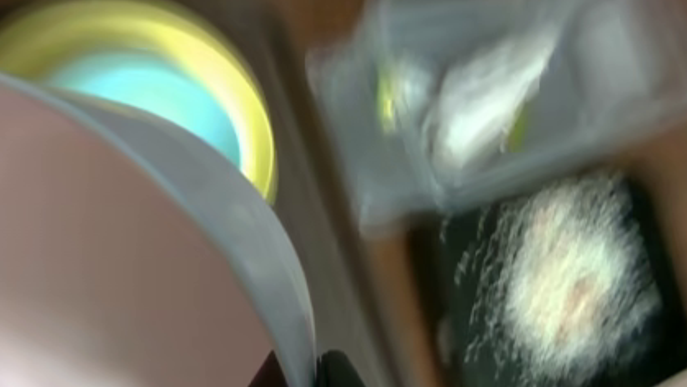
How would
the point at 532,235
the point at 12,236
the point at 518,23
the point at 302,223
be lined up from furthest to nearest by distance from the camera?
the point at 518,23 > the point at 532,235 > the point at 302,223 > the point at 12,236

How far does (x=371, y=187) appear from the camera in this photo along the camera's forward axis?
0.407 m

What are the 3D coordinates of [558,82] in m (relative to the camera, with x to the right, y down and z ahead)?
(0.208, -0.108, 0.530)

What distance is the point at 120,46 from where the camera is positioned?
33.9 cm

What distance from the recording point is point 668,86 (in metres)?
0.486

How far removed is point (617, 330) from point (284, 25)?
39.9 cm

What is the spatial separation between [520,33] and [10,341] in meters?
0.501

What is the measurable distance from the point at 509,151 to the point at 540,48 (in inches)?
3.89

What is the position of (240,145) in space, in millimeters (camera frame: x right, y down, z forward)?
(-63, -29, 320)

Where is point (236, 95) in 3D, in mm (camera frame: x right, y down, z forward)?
(-73, -66, 358)

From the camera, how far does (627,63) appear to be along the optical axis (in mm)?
509

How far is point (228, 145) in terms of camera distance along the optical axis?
0.317 m

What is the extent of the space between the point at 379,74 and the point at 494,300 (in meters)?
0.204

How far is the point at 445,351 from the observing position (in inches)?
16.17

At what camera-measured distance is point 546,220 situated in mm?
486

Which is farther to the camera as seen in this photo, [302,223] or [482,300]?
[482,300]

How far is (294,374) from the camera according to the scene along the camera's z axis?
0.241 feet

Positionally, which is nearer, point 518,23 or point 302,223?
point 302,223

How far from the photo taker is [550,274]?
0.475m

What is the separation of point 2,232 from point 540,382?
1.419 feet

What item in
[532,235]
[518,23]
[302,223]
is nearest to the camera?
[302,223]

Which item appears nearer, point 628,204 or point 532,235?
point 532,235

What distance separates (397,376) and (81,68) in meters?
0.290
